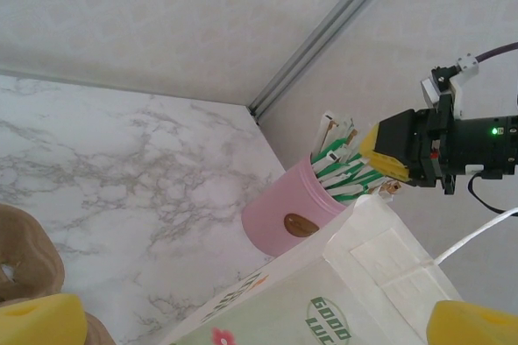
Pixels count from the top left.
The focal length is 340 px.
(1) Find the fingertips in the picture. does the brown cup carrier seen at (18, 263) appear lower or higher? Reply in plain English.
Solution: In the picture, the brown cup carrier seen at (18, 263) appears higher than the fingertips.
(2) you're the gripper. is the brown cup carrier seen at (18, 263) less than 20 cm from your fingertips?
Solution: no
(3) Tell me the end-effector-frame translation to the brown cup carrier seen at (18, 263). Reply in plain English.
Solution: In the end effector's own frame, reaching the brown cup carrier seen at (18, 263) takes a move of 21.5 cm left, 12.0 cm down and 16.9 cm forward.
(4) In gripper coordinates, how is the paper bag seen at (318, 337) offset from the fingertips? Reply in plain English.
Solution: In the tool frame, the paper bag seen at (318, 337) is offset from the fingertips by 3.4 cm right, 8.6 cm down and 6.5 cm forward.
